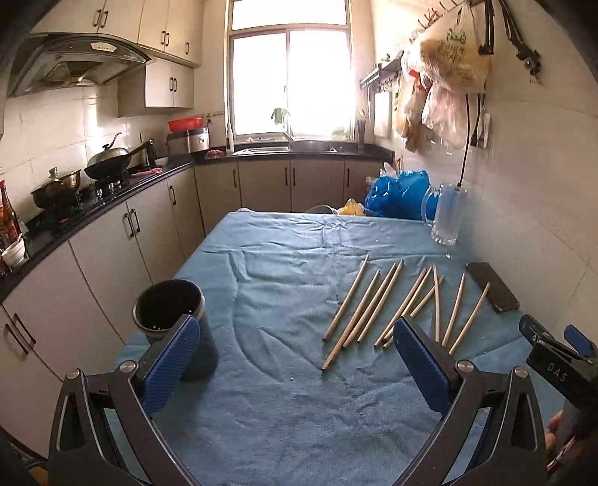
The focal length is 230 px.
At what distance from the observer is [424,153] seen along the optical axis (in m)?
0.940

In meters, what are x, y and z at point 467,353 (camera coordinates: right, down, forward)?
(0.251, 0.151, 0.242)

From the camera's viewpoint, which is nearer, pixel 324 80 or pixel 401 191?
pixel 401 191

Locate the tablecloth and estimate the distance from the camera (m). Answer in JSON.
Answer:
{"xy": [284, 262], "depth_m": 0.454}

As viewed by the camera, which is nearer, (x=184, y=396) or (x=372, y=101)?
(x=184, y=396)

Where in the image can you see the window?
[291, 82]

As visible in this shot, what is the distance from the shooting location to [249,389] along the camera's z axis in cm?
22.5

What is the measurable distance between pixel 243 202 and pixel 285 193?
31.7 centimetres

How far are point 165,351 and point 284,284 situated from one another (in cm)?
32.1

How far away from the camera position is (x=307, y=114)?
1833 millimetres

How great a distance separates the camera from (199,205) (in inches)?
65.42

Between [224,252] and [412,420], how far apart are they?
1.496ft

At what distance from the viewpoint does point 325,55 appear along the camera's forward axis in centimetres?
152.0

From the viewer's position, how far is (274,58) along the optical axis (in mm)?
1576

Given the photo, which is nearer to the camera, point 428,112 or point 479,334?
point 479,334

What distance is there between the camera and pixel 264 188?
157.8 centimetres

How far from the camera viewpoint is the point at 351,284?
39.3 centimetres

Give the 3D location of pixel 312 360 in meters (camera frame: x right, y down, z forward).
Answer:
(0.020, 0.137, 0.264)

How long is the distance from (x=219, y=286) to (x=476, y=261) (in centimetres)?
58.8
